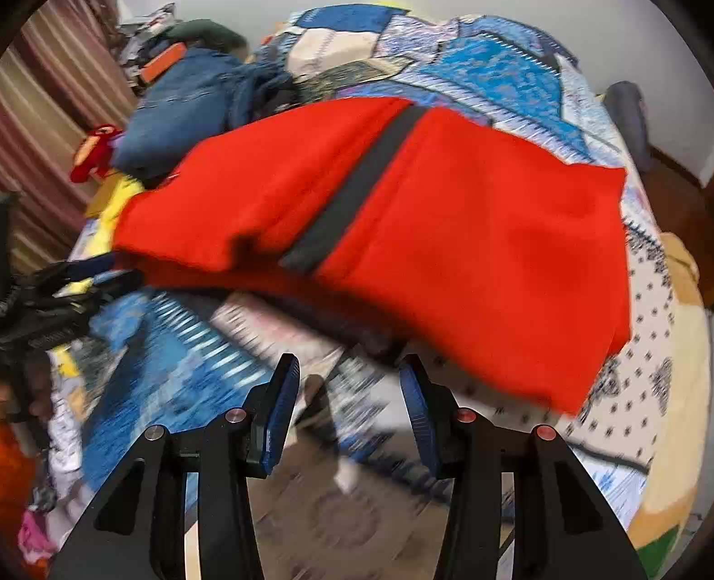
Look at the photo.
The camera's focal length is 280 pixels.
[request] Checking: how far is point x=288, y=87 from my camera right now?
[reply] approx. 12.1 in
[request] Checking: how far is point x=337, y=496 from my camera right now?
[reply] approx. 3.9 in
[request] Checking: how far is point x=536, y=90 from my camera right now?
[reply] approx. 11.5 in
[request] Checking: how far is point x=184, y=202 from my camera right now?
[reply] approx. 5.6 in
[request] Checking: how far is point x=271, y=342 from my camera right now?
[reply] approx. 5.9 in
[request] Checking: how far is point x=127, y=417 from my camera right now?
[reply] approx. 5.2 in
